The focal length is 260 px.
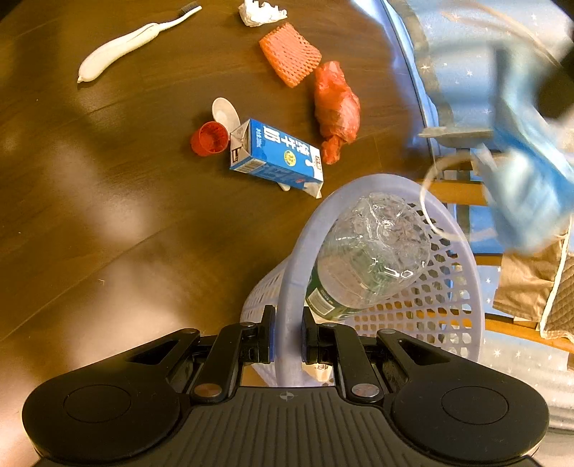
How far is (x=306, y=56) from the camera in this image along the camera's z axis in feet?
1.05

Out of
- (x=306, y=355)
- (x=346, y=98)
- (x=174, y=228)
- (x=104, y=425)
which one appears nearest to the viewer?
(x=104, y=425)

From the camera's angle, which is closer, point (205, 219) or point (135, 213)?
point (135, 213)

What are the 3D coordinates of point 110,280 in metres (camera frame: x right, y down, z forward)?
(-0.166, 0.029, 0.214)

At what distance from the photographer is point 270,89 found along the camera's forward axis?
12.36 inches

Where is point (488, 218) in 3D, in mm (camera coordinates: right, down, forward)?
(723, -113, 743)

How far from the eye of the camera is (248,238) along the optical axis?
1.039 feet

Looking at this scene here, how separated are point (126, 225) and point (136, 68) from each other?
16.7 centimetres

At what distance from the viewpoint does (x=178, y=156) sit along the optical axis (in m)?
0.25

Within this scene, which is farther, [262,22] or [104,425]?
[262,22]

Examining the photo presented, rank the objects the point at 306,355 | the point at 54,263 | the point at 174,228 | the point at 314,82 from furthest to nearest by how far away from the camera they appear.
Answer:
the point at 314,82, the point at 174,228, the point at 54,263, the point at 306,355

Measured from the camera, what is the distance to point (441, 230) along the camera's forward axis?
0.678 feet

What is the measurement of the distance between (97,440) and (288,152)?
0.30 meters

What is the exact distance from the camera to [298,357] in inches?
4.34

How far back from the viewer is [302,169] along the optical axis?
0.30m

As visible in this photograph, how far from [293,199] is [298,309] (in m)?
0.26

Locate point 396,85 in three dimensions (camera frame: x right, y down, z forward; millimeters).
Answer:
(298, -436, 568)

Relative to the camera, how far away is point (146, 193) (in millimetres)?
231

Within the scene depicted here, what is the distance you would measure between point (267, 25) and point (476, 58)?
0.59m

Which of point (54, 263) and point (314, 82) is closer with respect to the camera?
point (54, 263)

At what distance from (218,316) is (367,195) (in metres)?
0.22

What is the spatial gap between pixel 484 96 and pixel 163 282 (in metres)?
0.87

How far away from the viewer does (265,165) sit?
0.27 m
